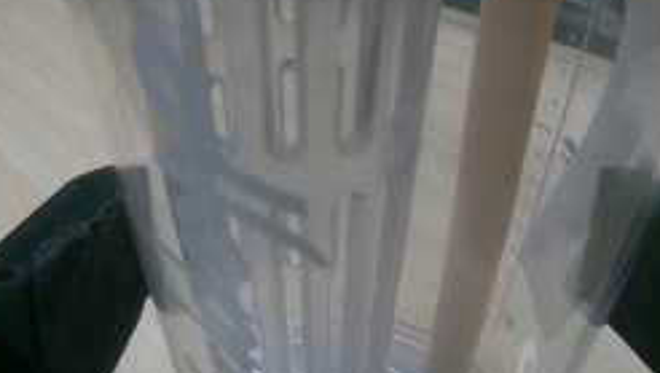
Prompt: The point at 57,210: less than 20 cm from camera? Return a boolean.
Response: True

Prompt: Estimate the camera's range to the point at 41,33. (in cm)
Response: 30

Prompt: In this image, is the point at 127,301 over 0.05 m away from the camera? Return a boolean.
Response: True

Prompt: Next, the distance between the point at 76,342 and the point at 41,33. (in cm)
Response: 28

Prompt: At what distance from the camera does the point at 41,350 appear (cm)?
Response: 6

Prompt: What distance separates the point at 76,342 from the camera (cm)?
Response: 7

